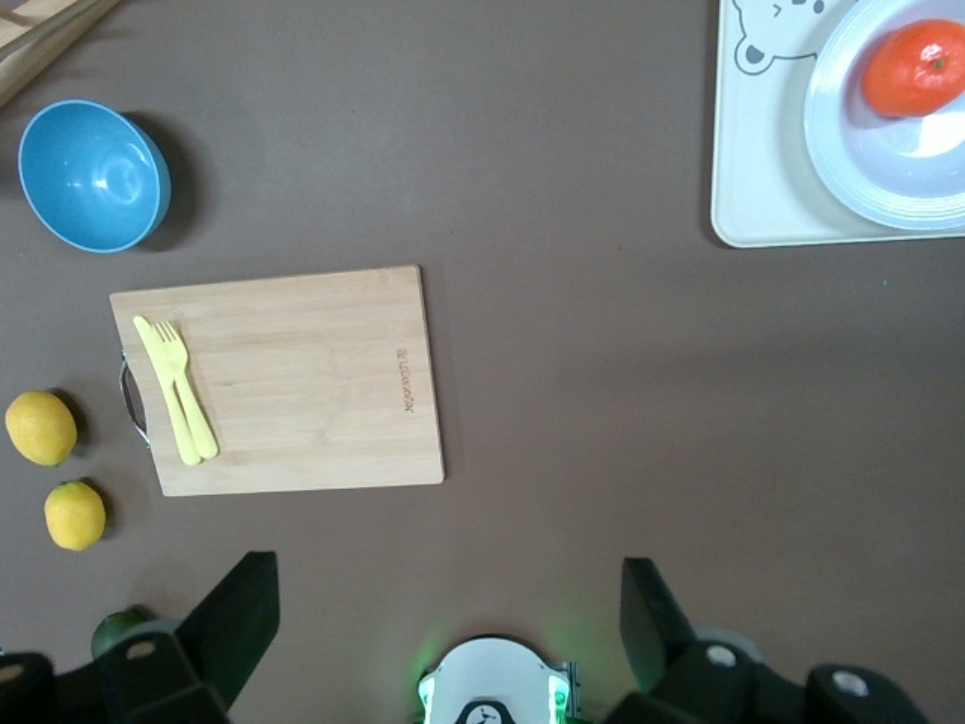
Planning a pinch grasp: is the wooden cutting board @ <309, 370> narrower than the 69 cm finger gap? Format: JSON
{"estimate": true}
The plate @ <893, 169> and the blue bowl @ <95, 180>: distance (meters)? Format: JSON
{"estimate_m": 0.769}
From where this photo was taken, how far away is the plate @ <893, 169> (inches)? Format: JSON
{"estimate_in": 21.3}
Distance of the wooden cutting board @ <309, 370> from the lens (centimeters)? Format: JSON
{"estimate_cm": 61.9}
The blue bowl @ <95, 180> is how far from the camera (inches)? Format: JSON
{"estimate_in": 22.6}
